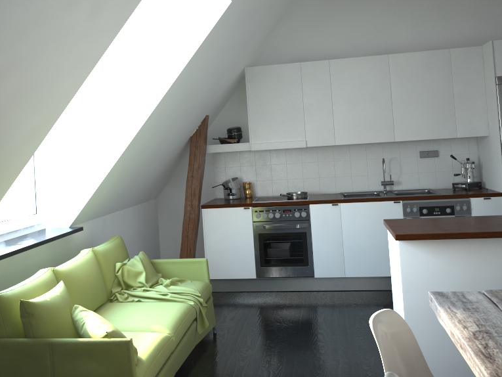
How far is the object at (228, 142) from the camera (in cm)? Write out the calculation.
Edge pixels: (219, 141), (239, 142)
Real span: about 22.7 cm
Span in the image = sqrt((239 - 219)^2 + (142 - 141)^2) = 20 px
Focal length: about 580 px
Depth = focal length * real span / span in the image = 580 * 22.7 / 20 = 658.3 cm
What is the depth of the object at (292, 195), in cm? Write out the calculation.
Edge pixels: (280, 195), (307, 194)
Real span: about 30.1 cm
Span in the image = sqrt((307 - 280)^2 + (195 - 194)^2) = 27 px
Depth = focal length * real span / span in the image = 580 * 30.1 / 27 = 646.6 cm
